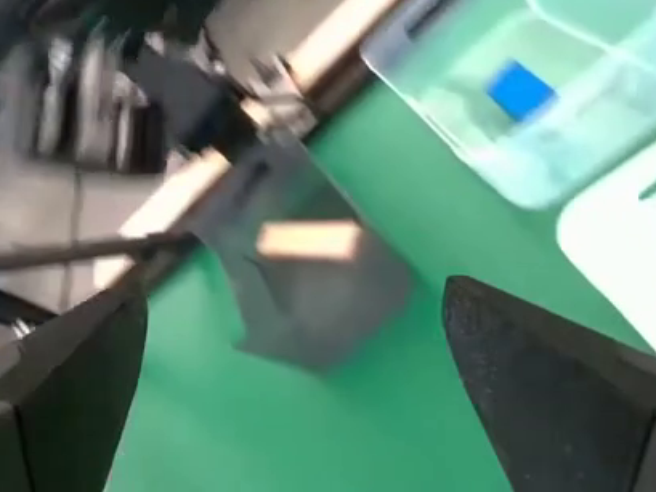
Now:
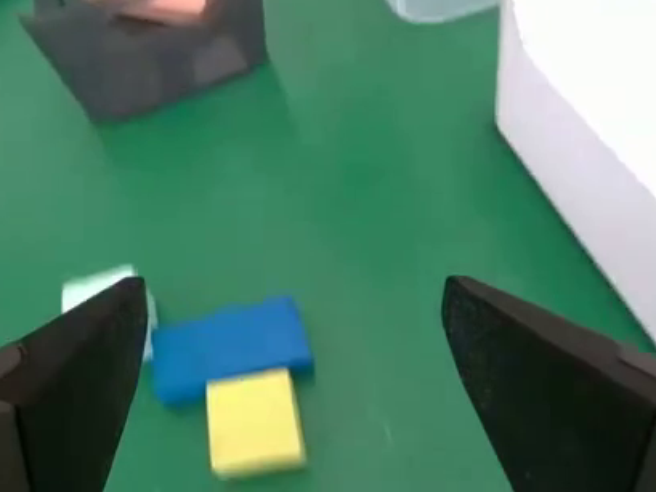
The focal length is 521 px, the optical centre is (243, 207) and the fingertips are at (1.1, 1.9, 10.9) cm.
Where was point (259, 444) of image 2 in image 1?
out of view
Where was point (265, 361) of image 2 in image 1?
out of view
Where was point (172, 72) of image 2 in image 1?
[343, 309]
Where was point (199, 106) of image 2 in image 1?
[374, 343]
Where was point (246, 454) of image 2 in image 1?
out of view
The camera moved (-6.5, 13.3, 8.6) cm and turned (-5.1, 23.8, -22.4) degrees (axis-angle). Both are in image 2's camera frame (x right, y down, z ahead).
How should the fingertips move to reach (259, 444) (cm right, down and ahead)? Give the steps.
Match in image 1: out of view, so can't triangulate
Estimated depth: about 17.9 cm
Right of the camera = (x - centre x) * depth / focal length = (259 - 243) * 17.9 / 521 = 0.5 cm
Down from the camera = (y - centre y) * depth / focal length = (444 - 207) * 17.9 / 521 = 8.1 cm
Offset = (right, down, depth) - fingertips = (0.5, 8.1, 17.9) - (1.1, 1.9, 10.9) = (-0.6, 6.2, 7.0) cm
Would closing now pinch that exact spot? no
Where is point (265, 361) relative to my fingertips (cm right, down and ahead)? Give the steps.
Match in image 1: out of view, so can't triangulate
Estimated depth: about 19.7 cm
Right of the camera = (x - centre x) * depth / focal length = (265 - 243) * 19.7 / 521 = 0.8 cm
Down from the camera = (y - centre y) * depth / focal length = (361 - 207) * 19.7 / 521 = 5.8 cm
Offset = (right, down, depth) - fingertips = (0.8, 5.8, 19.7) - (1.1, 1.9, 10.9) = (-0.3, 3.9, 8.8) cm
Would closing now pinch that exact spot? no
